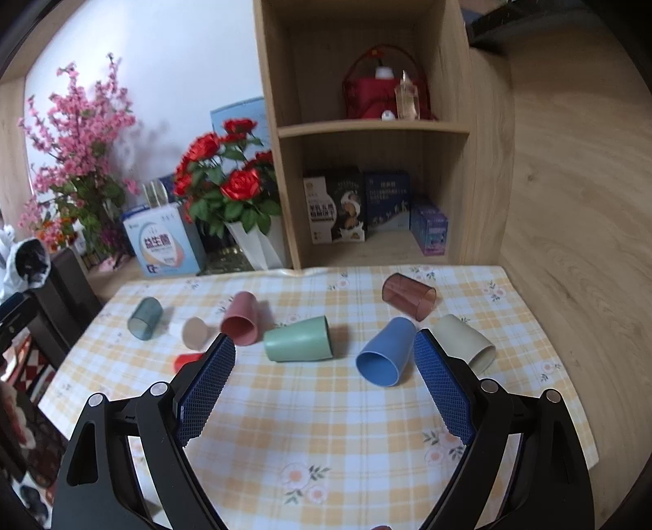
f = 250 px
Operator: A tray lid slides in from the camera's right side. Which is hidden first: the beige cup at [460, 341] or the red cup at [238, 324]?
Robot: The beige cup.
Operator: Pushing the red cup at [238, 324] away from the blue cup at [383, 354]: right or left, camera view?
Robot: Left.
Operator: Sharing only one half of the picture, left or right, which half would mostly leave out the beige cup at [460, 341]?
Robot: Left.
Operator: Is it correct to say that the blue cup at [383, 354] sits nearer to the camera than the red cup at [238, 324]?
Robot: Yes.
